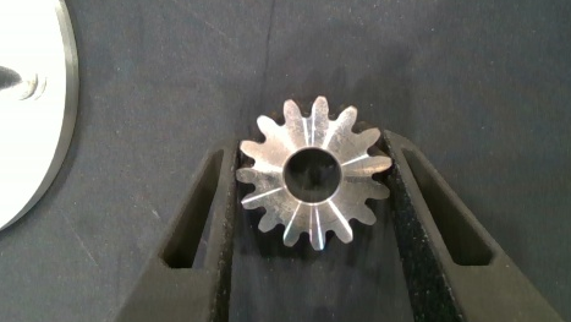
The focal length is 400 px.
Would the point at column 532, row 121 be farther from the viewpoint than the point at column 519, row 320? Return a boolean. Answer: true
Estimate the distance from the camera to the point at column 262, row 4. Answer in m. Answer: 0.124 meters
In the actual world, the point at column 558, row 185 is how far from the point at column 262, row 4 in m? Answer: 0.109 meters
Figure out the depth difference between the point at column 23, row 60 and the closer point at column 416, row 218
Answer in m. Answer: 0.037 meters
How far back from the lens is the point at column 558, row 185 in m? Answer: 0.126 meters
